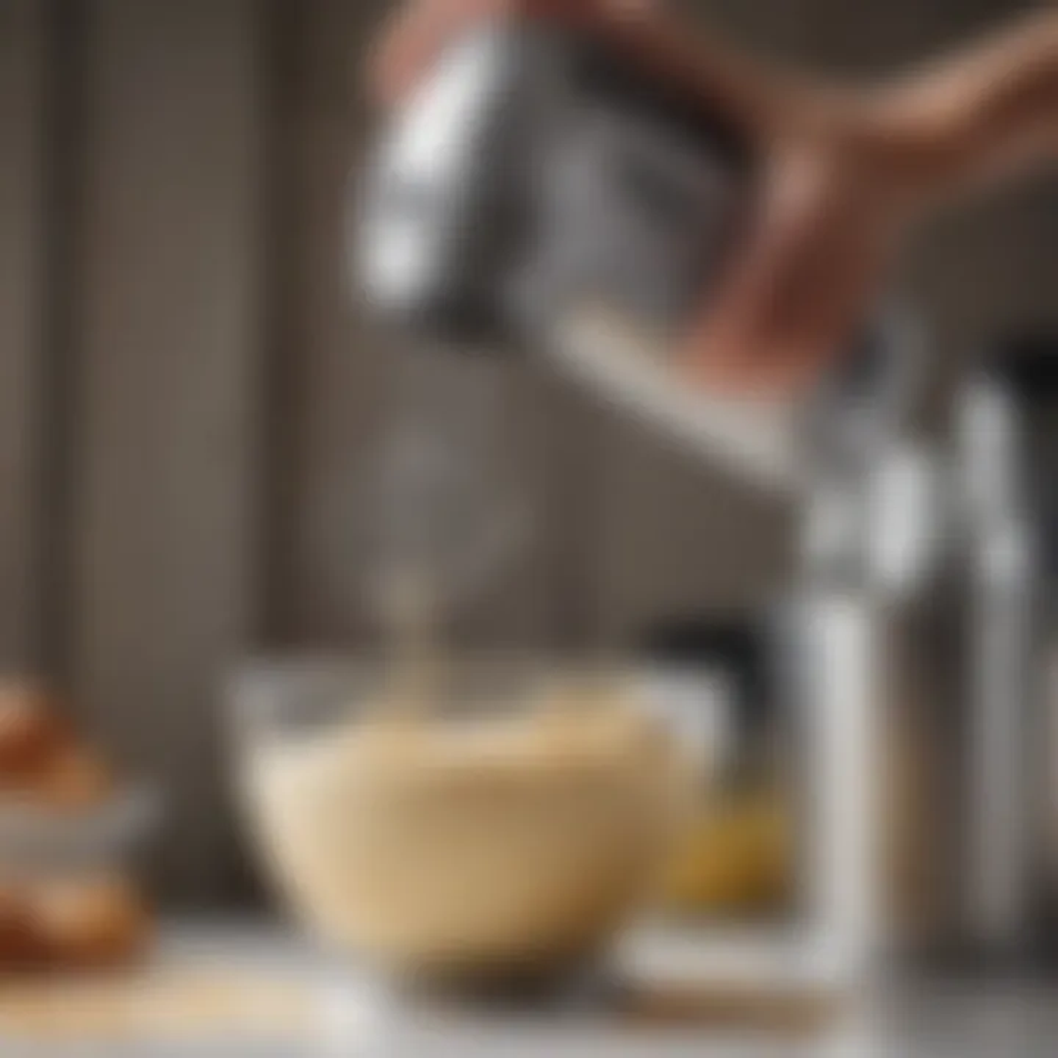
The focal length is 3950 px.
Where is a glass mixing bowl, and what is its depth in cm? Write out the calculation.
Position in the image: (462, 808)
Edges: (241, 791), (678, 826)
Apparent size = √((678 − 241)² + (826 − 791)²) = 438 px
True size ≈ 18.8 cm
Depth = focal length × true size / apparent size = 3950 × 18.8 / 438 = 169.5 cm
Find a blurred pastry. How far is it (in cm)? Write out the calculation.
Position in the image: (91, 922)
Edges: (34, 913), (149, 932)
Apparent size = √((149 − 34)² + (932 − 913)²) = 117 px
True size ≈ 5.3 cm
Depth = focal length × true size / apparent size = 3950 × 5.3 / 117 = 178.9 cm
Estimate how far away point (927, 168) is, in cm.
166.2
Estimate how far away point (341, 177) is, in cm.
227.9
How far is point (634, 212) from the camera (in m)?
1.667
